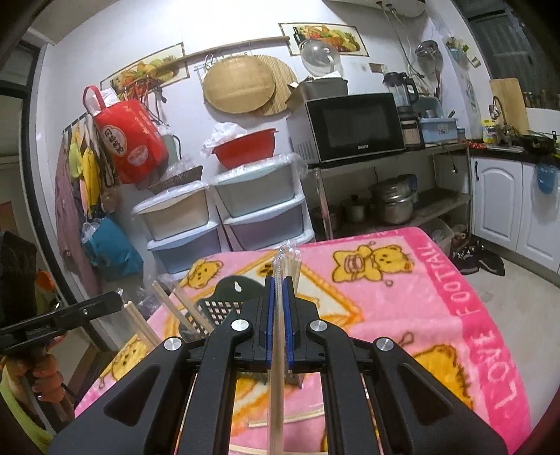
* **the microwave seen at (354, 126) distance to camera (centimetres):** 74
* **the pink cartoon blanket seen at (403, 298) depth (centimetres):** 36
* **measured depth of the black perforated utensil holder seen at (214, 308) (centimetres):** 33
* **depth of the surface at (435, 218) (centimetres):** 109
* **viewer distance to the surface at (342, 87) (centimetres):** 73
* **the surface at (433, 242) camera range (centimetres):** 49
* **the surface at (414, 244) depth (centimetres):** 52
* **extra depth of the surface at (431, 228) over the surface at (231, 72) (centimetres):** 16
